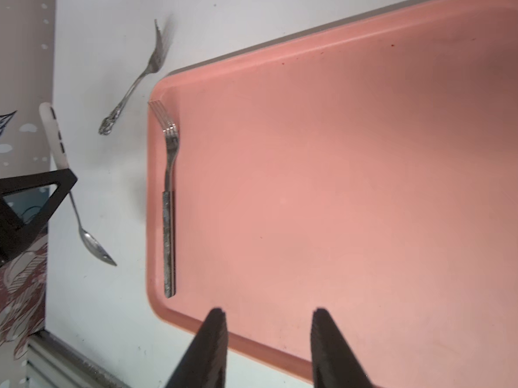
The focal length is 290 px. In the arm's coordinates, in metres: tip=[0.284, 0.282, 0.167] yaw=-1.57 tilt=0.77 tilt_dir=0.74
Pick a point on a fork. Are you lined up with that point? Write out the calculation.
Fork: pixel (168, 126)
Spot straight below the gripper: (380, 244)
Gap right in the picture ~ -0.243 m
Gap up in the picture ~ 0.106 m
Picture right, in the arm's axes = (cos(yaw), sin(yaw)) = (cos(-1.57), sin(-1.57)) = (0.001, -1.000)
Picture up, in the arm's axes = (-sin(yaw), cos(yaw)) = (1.000, 0.001)
Move = gap right * picture right + gap up * picture up = -0.243 * (0.001, -1.000) + 0.106 * (1.000, 0.001) = (0.106, 0.243) m
Target = tip + move = (0.284, 0.282) + (0.106, 0.243) = (0.390, 0.525) m
Length of the move = sqrt(0.106**2 + 0.243**2) = 0.265 m
Lined up (within 0.02 m)? 0.265 >= 0.02, so no
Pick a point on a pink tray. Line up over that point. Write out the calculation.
Pink tray: pixel (374, 169)
Spot straight below the gripper: (380, 244)
Gap right in the picture ~ -0.002 m
Gap up in the picture ~ 0.053 m
Picture right, in the arm's axes = (cos(yaw), sin(yaw)) = (cos(-1.57), sin(-1.57)) = (0.001, -1.000)
Picture up, in the arm's axes = (-sin(yaw), cos(yaw)) = (1.000, 0.001)
Move = gap right * picture right + gap up * picture up = -0.002 * (0.001, -1.000) + 0.053 * (1.000, 0.001) = (0.053, 0.002) m
Target = tip + move = (0.284, 0.282) + (0.053, 0.002) = (0.337, 0.284) m
Length of the move = sqrt(0.053**2 + 0.002**2) = 0.053 m
Lined up before the move (within 0.02 m)? 0.053 >= 0.02, so no
